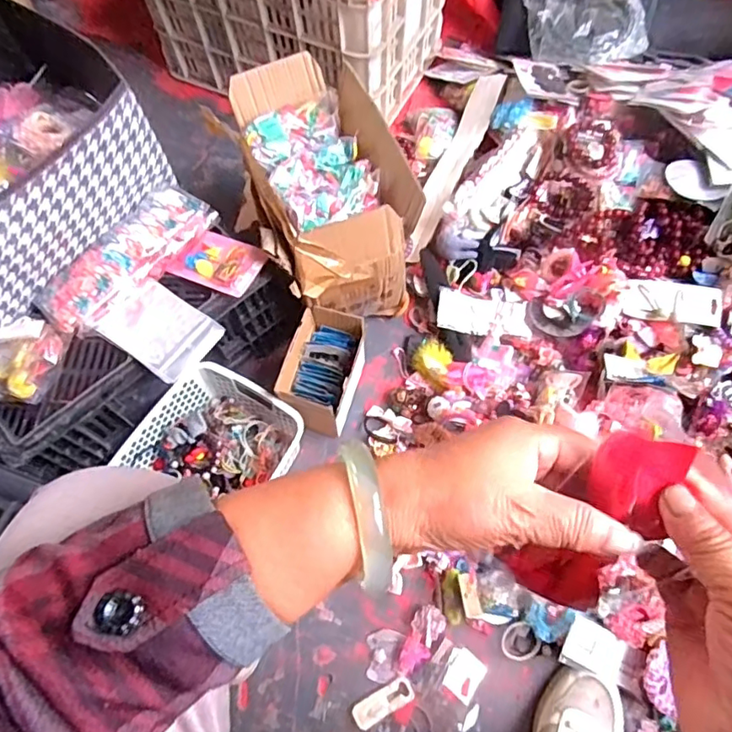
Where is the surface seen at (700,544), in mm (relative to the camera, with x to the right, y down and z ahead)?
(145, 77, 241)

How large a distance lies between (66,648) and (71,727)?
0.106ft

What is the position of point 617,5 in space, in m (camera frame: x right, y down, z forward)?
(0.452, -0.648, 0.995)

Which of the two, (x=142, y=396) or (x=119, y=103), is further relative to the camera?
(x=142, y=396)

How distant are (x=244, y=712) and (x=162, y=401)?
41.0 centimetres

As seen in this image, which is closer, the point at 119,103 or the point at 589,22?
the point at 119,103

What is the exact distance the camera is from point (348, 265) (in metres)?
0.72

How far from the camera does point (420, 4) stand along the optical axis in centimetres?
100.2

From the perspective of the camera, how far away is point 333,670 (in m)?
0.71

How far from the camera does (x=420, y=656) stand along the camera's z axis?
2.298ft

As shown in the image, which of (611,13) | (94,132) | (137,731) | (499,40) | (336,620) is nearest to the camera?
(137,731)

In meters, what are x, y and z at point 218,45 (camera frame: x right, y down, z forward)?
(-0.273, -0.593, 1.027)

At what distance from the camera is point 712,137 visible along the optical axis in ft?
2.80

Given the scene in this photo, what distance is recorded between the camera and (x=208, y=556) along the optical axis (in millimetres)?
238

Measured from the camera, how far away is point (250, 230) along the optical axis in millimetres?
749

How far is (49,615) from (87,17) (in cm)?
146.7

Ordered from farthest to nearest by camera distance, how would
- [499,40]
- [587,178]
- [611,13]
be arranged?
[499,40] > [611,13] > [587,178]

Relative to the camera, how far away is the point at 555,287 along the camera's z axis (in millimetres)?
851

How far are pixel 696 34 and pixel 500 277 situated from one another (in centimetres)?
67.6

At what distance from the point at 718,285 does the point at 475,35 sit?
0.73 m

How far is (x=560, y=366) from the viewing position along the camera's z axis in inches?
32.87

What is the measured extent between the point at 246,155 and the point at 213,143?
427 millimetres

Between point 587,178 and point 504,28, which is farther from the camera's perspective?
point 504,28
